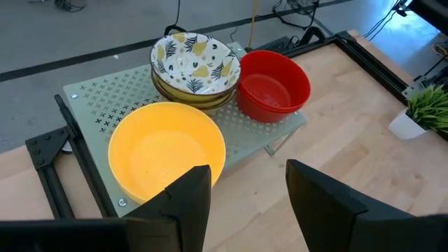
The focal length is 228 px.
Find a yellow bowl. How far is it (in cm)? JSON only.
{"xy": [166, 154], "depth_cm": 25.5}
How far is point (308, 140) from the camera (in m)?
0.550
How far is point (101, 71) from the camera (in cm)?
153.1
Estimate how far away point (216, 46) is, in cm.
33.1
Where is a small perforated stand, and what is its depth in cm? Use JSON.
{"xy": [98, 105], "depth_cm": 31.8}
